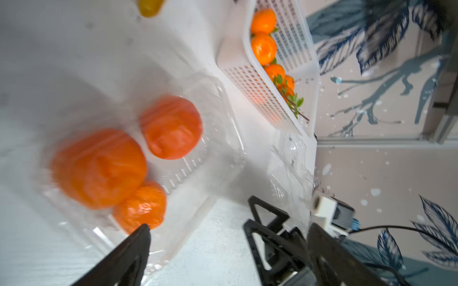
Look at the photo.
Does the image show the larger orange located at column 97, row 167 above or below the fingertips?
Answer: Above.
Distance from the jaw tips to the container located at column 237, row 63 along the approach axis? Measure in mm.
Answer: Approximately 239 mm.
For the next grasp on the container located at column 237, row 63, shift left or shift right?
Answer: Right.
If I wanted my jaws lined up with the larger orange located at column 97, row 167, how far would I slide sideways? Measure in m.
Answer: Left by 0.114 m.
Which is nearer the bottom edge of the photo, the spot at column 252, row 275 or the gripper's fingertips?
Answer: The spot at column 252, row 275.
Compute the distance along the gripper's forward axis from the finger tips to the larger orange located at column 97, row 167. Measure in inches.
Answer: Approximately 2.1 in.
